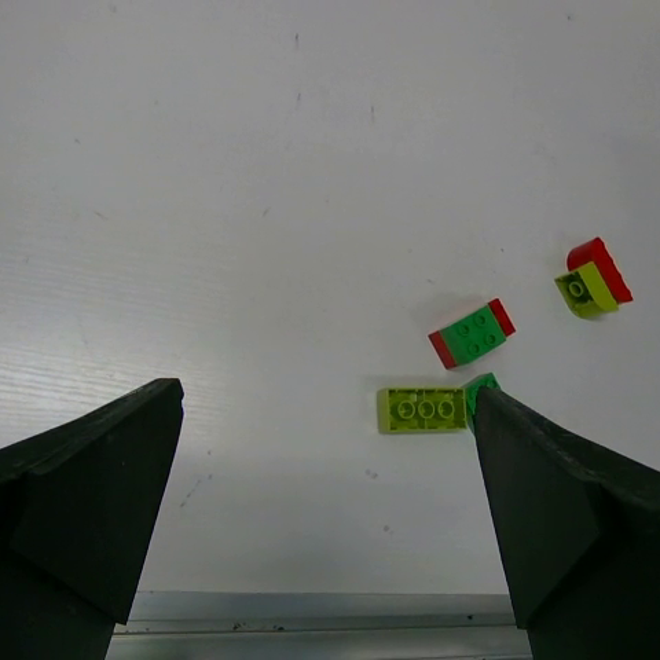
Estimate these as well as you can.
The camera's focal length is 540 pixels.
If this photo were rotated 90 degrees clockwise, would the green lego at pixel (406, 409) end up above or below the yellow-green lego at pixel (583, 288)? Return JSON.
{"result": "above"}

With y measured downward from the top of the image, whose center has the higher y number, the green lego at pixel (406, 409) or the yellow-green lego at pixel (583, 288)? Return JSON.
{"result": "the green lego"}

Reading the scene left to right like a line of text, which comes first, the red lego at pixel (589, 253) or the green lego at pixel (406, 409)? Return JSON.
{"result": "the green lego"}

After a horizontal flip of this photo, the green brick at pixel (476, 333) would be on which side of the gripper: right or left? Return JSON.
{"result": "left"}

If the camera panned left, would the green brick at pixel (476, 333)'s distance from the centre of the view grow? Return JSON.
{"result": "yes"}

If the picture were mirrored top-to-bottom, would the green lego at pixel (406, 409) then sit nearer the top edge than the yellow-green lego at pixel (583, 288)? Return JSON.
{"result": "yes"}

